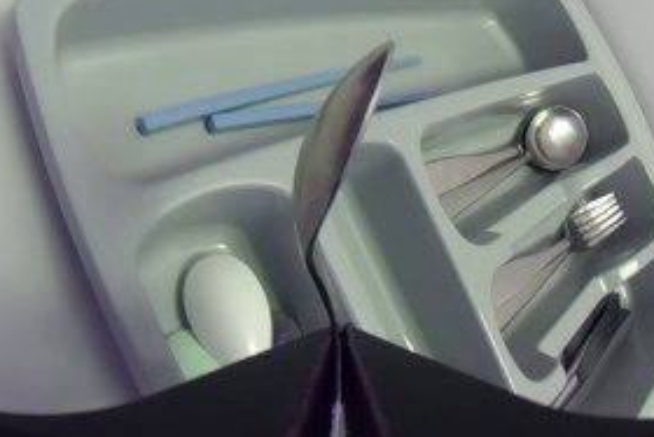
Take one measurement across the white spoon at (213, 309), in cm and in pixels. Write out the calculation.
Physical size ≈ 2.9 cm
Edges: (185, 319), (264, 292)
Size in pixels = sqrt((264 - 185)^2 + (319 - 292)^2) = 83 px
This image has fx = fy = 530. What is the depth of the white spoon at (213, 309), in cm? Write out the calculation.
Distance from the camera = focal length * physical size / size in pixels = 530 * 2.9 / 83 = 18.5 cm
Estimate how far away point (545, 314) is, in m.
0.277
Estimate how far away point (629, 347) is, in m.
0.320
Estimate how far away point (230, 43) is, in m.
0.224
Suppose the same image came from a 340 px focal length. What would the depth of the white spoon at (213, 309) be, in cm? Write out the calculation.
Distance from the camera = focal length * physical size / size in pixels = 340 * 2.9 / 83 = 11.9 cm
